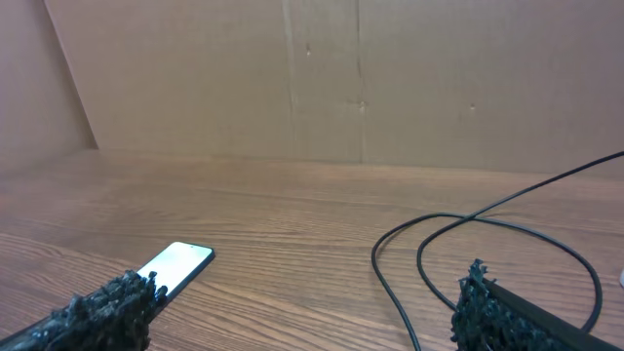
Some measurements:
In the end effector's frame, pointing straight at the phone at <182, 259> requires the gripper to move down.
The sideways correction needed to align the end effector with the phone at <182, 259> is 16.8cm to the left.
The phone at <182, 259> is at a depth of 41.5cm.
